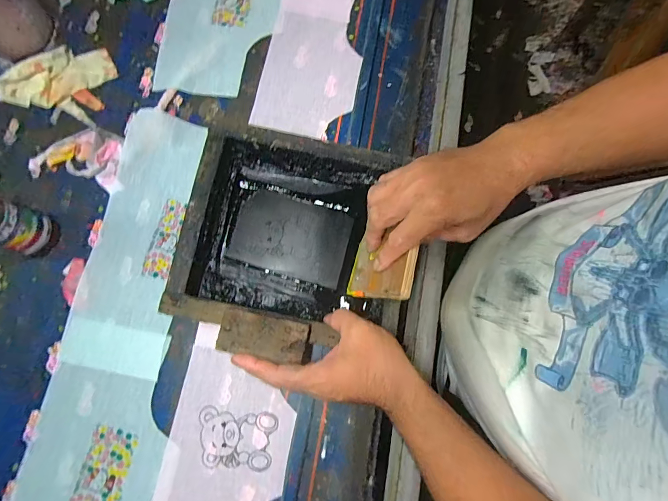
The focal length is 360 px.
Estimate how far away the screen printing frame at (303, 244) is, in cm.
42.9
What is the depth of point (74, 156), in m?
0.47
